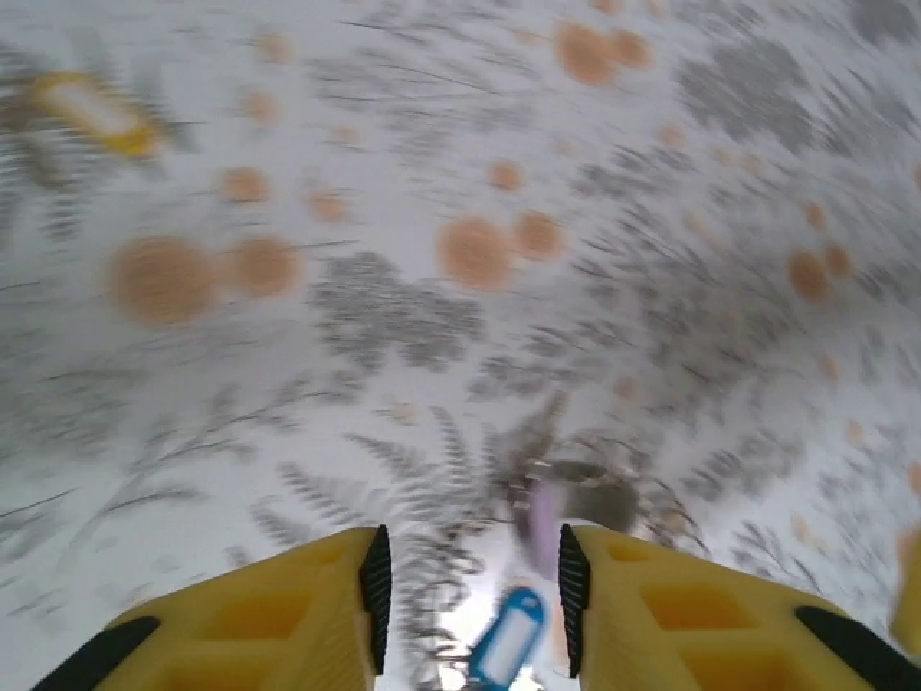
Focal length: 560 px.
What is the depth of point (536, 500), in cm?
27.5
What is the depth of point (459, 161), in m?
0.305
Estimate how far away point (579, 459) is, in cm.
29.0
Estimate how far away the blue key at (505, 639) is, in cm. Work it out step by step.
Actual size ≈ 2.5 cm
Edge pixels: (488, 628), (533, 656)
Apparent size = sqrt((533 - 488)^2 + (656 - 628)^2) = 53 px
Depth = focal length * actual size / apparent size = 560 * 2.5 / 53 = 26.4 cm
